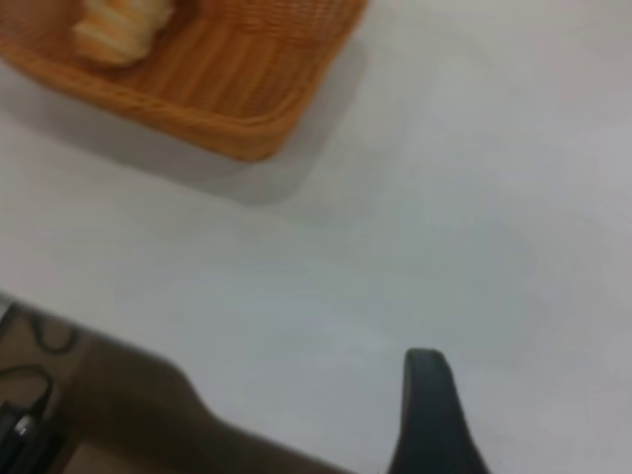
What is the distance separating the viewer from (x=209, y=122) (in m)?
0.416

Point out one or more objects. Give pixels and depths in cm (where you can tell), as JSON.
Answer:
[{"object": "table", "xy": [474, 197], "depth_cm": 50.1}, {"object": "basket", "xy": [247, 118]}, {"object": "bread", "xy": [119, 30], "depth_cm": 50.7}]

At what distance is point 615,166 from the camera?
1.692ft

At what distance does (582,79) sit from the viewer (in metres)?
0.560

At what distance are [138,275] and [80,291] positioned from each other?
0.044m

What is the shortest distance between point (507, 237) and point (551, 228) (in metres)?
0.037

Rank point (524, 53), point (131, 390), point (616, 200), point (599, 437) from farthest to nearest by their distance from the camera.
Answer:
point (131, 390) > point (524, 53) > point (616, 200) > point (599, 437)

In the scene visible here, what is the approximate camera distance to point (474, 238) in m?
0.483

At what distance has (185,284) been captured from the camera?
463mm

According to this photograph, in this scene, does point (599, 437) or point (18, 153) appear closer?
point (599, 437)

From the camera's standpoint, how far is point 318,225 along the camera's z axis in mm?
488

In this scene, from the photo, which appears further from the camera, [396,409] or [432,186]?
[432,186]

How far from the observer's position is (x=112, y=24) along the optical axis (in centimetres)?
50.7

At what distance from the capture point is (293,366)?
434mm

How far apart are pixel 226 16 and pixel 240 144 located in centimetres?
19.9

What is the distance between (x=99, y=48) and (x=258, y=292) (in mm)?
249

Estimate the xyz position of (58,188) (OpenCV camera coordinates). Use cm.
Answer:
(-20.9, -4.4, 50.1)

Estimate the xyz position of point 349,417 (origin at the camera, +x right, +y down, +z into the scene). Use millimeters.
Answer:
(27, 123, 419)
